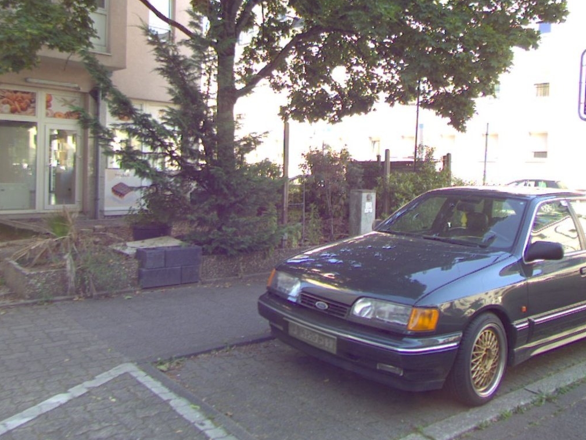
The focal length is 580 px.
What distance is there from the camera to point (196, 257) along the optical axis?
6810mm

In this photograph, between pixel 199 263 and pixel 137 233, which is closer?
pixel 199 263

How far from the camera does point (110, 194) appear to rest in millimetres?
15314

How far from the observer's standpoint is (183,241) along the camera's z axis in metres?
7.01

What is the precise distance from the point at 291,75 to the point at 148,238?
792 centimetres

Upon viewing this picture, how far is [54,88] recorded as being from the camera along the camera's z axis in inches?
550

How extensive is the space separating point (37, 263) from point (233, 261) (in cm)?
230

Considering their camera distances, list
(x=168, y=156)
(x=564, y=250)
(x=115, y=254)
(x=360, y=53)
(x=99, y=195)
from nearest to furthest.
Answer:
1. (x=564, y=250)
2. (x=115, y=254)
3. (x=168, y=156)
4. (x=360, y=53)
5. (x=99, y=195)

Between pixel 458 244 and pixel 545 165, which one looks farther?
pixel 545 165

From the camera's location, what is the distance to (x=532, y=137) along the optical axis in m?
30.2

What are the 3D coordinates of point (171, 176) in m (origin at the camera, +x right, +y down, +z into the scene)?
(-1.47, -0.50, 6.86)

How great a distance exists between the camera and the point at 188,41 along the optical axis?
659cm

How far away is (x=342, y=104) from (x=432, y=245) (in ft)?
34.7

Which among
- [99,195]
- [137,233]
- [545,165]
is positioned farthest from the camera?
[545,165]

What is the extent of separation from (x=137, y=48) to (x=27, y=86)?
10.4 ft

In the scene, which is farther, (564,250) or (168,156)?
(168,156)

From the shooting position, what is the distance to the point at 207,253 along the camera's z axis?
7051 mm

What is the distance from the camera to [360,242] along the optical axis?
4789 mm

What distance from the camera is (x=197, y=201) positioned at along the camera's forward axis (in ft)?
23.3

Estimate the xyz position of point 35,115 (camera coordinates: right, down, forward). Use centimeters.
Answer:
(-629, -245, 1366)

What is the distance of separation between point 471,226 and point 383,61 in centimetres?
816

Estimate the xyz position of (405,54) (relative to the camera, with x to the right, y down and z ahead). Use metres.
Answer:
(1.78, -2.51, 9.05)

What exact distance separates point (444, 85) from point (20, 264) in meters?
8.93
